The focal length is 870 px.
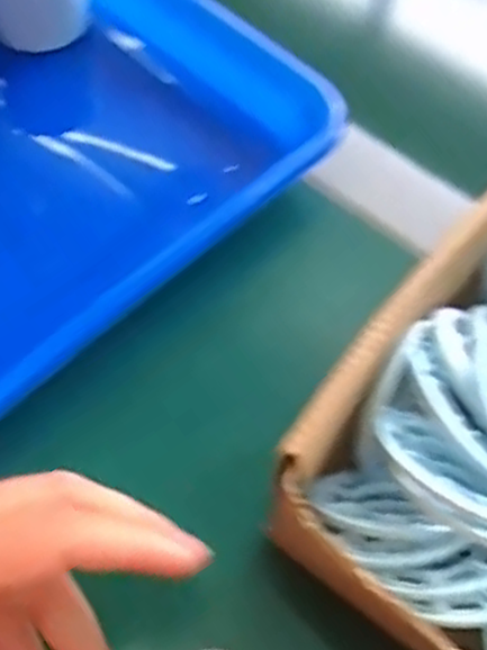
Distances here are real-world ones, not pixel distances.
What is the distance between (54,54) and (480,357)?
275 mm

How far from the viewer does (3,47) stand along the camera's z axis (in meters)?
0.433

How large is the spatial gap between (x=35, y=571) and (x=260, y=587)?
119mm

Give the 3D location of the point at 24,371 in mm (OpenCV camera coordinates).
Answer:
(-81, 17, 311)

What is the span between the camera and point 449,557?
280 millimetres

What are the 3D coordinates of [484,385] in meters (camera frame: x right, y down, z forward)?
(0.076, 0.020, 0.284)

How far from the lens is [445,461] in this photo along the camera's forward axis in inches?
11.85

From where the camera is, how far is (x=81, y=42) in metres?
0.447

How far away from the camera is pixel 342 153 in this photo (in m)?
0.384

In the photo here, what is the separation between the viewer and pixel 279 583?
1.087ft

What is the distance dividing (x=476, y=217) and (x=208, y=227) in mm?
104

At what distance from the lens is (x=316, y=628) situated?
330mm

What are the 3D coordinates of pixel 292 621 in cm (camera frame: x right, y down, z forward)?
(1.9, 11.4, 33.0)

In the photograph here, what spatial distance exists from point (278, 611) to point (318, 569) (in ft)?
0.273

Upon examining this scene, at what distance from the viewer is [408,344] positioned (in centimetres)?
29.8

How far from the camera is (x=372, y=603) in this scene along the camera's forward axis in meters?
0.251
